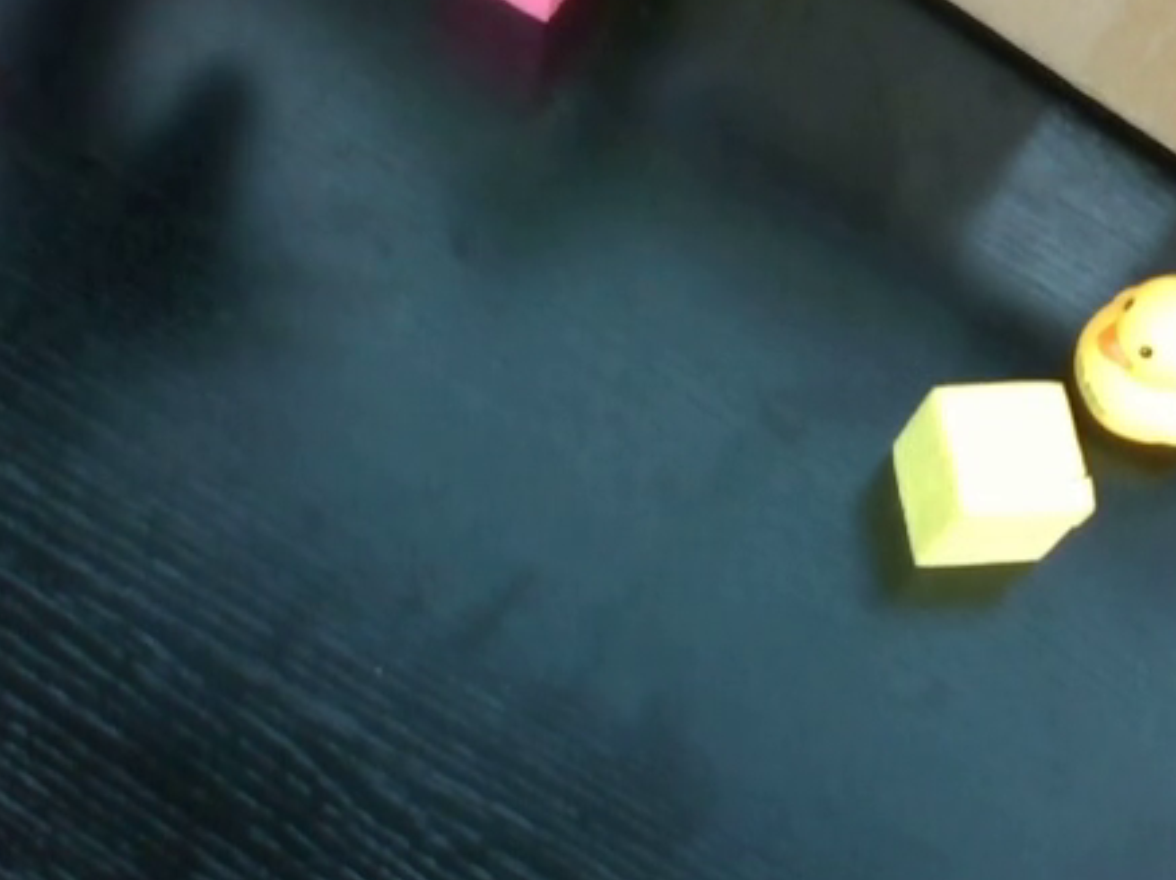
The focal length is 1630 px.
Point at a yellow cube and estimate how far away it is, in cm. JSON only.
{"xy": [994, 477], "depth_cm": 40.5}
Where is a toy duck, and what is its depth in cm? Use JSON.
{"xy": [1166, 359], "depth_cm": 43.5}
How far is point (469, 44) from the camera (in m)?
0.46
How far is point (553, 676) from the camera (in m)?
0.40
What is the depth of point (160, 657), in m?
0.38
